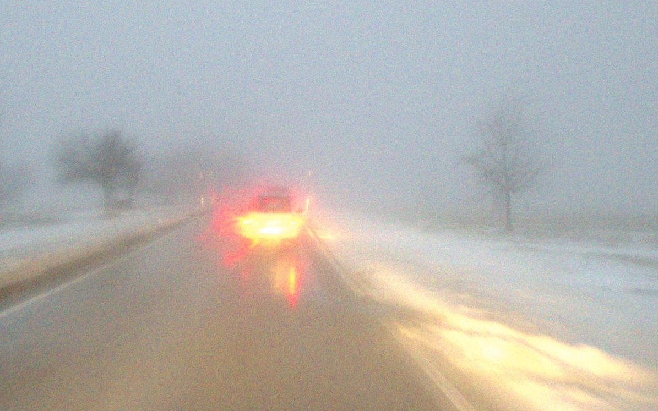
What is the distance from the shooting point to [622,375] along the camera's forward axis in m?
7.59

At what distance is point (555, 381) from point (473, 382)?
2.12 feet

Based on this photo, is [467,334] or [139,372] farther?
[467,334]

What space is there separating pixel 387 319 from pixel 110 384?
14.4 feet

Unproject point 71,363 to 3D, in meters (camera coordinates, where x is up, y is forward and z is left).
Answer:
(-1.30, 7.65, 2.23)

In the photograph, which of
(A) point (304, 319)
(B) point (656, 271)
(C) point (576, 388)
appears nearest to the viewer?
(C) point (576, 388)

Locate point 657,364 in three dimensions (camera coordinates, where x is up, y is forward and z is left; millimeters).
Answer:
(-1338, 8015, -2893)

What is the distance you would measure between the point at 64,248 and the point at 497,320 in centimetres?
1221

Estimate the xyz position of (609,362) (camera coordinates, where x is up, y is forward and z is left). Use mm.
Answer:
(-1331, 8081, -2498)

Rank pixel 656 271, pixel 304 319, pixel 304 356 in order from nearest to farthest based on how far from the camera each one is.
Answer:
pixel 304 356 → pixel 304 319 → pixel 656 271

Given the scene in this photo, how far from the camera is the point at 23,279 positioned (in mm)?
14639

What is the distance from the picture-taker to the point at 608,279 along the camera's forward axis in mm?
19984

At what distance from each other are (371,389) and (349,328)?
9.55 ft

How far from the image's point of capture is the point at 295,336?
9.46 m

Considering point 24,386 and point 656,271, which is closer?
point 24,386

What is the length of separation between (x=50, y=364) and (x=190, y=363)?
3.98ft

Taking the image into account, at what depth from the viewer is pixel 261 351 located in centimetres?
848

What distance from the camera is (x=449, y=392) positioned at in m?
6.99

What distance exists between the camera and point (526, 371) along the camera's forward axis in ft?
24.4

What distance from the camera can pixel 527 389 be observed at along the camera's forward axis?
700 centimetres

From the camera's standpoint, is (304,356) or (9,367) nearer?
(9,367)

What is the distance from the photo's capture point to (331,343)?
892 centimetres

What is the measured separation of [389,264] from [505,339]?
9226 mm
